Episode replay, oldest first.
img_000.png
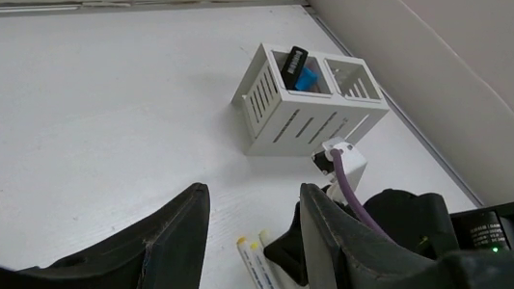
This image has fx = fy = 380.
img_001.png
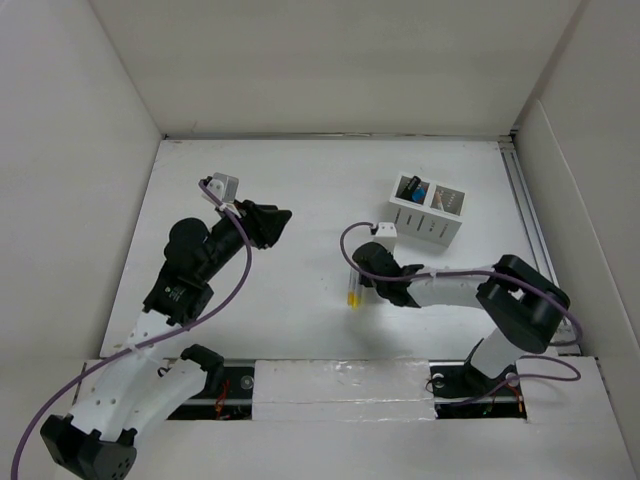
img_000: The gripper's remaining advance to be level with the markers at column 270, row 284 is 7.9 centimetres.
